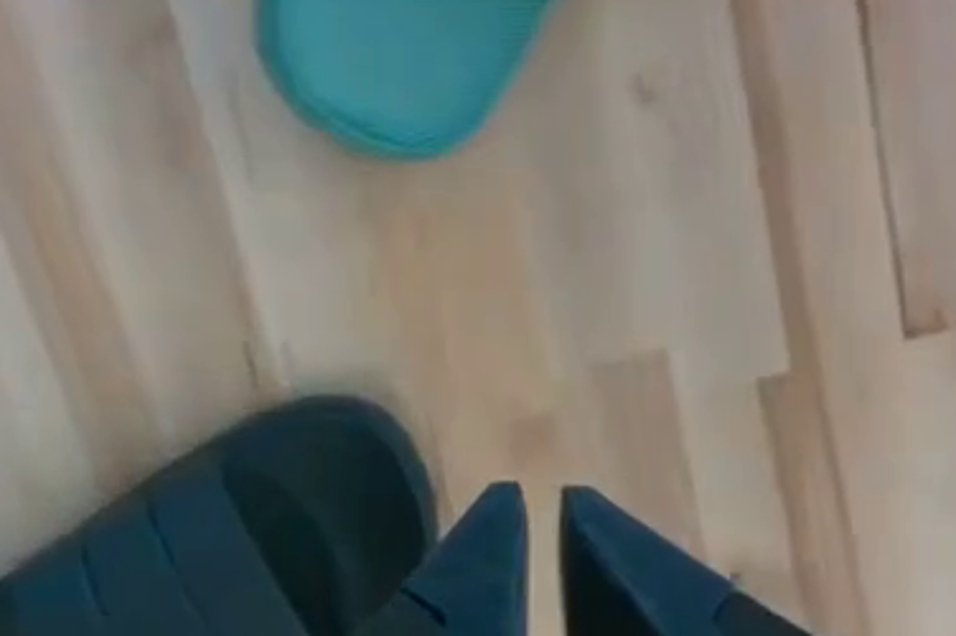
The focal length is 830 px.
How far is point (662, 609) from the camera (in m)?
0.071
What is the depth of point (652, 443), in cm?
29.8
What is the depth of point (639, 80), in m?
0.273
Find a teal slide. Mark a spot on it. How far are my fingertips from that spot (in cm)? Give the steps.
Where the fingertips would meet: pixel (561, 522), depth: about 10.9 cm
Teal slide: pixel (410, 26), depth: about 24.5 cm
Ahead = object depth - fingertip depth = 24.5 - 10.9 = 13.6 cm
Right of the fingertips: about -3.1 cm
Down from the fingertips: about -12.4 cm
Distance = sqrt(ahead^2 + right^2 + down^2) = sqrt(13.6^2 + (-3.1)^2 + (-12.4)^2) = 18.7 cm
